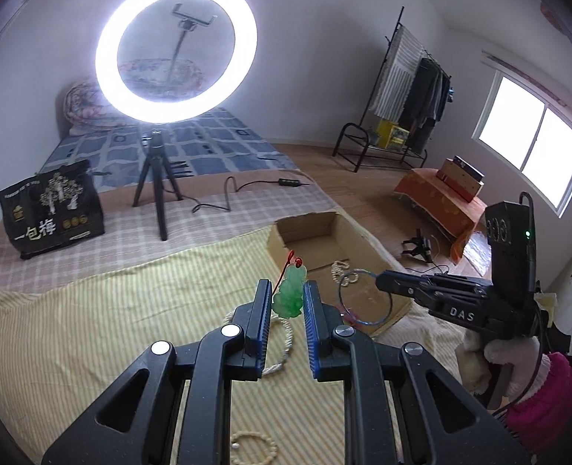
Operator: I want the one farther from the camera, the surface at column 293, row 144 or the surface at column 306, row 93. Tell me briefly.
Robot: the surface at column 293, row 144
Operator: Give the depth of the surface at column 260, row 102 relative to the camera. Answer in a sentence.
Robot: Its depth is about 1.58 m.
Operator: How much extra depth does the surface at column 368, row 113 have over the surface at column 223, row 398? Tell me briefly.
Robot: by 2.02 m
